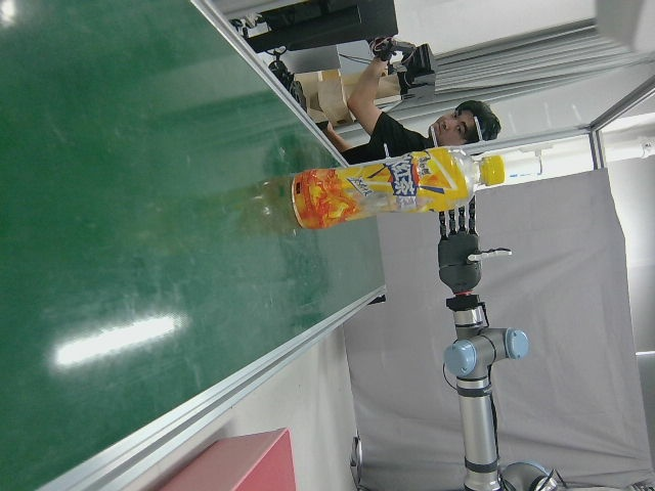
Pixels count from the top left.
what is distance of the bottle to the camera
(Unit: cm)
=> around 50.9cm
